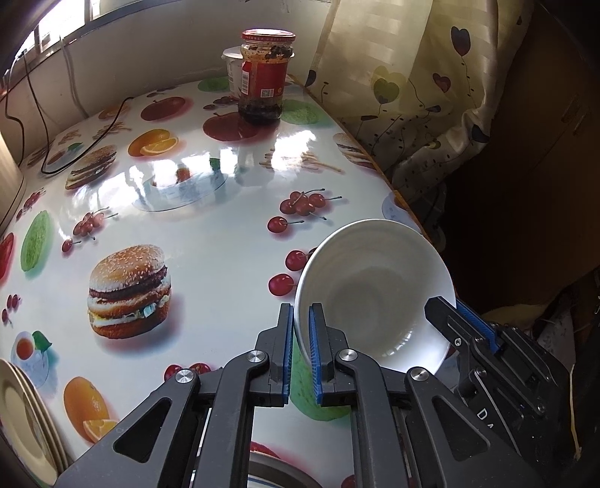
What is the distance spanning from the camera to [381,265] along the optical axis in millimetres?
155

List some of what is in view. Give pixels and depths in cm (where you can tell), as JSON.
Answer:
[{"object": "fruit-and-burger printed table", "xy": [210, 232], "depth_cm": 19.7}, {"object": "white cup", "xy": [233, 67], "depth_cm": 25.6}, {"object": "white bowl", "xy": [374, 285], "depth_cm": 15.7}, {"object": "black cable", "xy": [90, 147]}, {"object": "red-lidded jar", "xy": [266, 74], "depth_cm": 21.9}, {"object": "curtain", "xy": [413, 94], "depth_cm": 33.0}]

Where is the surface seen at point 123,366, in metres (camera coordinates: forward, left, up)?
(0.129, 0.142, -0.093)

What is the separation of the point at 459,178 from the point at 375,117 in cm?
47.1

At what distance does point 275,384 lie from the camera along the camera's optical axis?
6.9 centimetres

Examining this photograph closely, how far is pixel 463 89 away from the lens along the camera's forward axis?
29.9 cm

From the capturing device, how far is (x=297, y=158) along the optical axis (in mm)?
261

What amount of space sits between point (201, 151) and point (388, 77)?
13.32 inches

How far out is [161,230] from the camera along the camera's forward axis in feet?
0.620

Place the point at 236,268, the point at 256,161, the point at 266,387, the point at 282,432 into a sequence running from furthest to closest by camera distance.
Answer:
the point at 256,161
the point at 236,268
the point at 282,432
the point at 266,387

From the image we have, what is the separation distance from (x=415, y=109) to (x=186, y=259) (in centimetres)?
47.2

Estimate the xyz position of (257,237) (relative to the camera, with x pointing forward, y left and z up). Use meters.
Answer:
(0.203, 0.036, 0.013)

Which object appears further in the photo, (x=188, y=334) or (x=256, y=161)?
(x=256, y=161)

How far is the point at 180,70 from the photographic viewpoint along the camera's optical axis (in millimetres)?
320

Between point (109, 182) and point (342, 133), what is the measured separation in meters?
0.327

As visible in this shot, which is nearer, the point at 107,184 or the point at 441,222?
the point at 107,184

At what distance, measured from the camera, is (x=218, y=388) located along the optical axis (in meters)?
0.060

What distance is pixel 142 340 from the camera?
0.471ft
